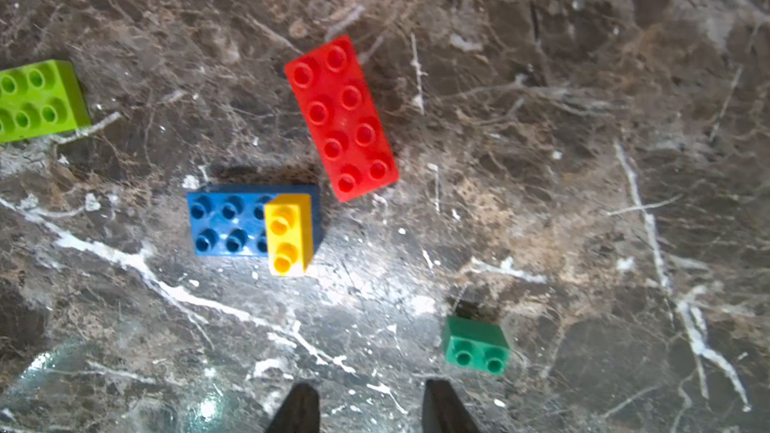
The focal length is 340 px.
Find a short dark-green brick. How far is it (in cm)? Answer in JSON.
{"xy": [477, 344], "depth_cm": 17.9}
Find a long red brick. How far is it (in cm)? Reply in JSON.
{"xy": [341, 118], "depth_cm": 15.5}
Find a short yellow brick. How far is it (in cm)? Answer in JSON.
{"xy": [289, 236], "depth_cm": 15.0}
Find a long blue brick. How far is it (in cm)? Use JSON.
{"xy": [224, 226], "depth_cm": 17.3}
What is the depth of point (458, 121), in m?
0.170
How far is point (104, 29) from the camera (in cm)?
17.2
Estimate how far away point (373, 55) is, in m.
0.165
